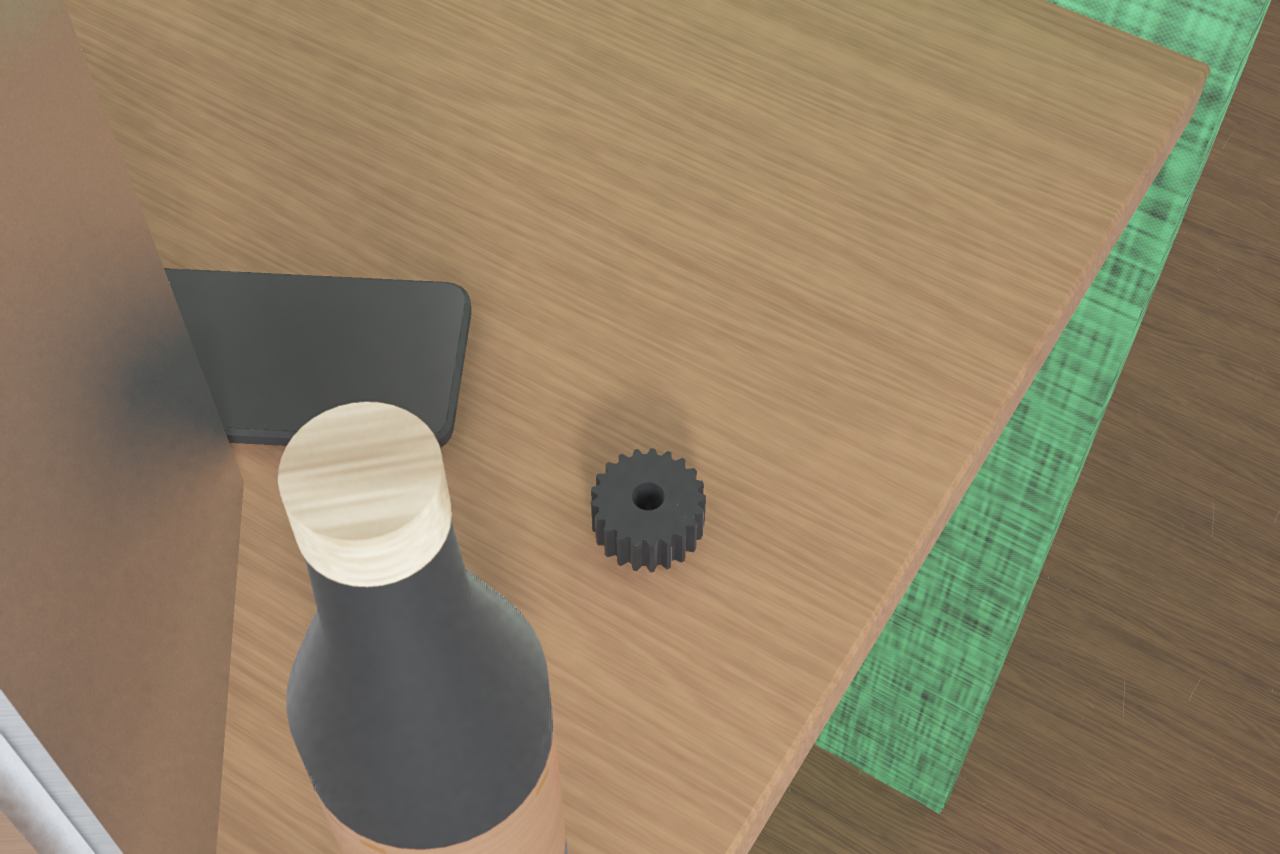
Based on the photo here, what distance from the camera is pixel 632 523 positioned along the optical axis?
1.796 ft

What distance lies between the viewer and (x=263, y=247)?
63.6 centimetres

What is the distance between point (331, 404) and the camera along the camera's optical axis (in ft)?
1.92

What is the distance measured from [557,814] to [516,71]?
357 mm

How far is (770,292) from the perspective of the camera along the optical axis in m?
0.62

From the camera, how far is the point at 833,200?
648 millimetres

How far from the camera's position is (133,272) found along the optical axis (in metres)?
0.45

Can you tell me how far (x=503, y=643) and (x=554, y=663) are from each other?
17.8cm

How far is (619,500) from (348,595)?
9.47 inches

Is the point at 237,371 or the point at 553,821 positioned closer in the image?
the point at 553,821

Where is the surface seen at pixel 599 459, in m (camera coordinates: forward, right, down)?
(0.582, -0.014, 0.011)

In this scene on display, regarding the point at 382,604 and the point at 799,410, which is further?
the point at 799,410

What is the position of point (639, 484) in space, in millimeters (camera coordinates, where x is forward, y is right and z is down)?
(556, 0, 19)

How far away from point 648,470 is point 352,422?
25.4 centimetres

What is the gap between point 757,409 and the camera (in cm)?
59.3

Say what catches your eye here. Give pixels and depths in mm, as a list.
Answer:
- bottle [410, 656]: 336 mm

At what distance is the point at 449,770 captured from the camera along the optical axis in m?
0.36

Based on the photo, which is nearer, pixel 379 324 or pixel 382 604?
pixel 382 604
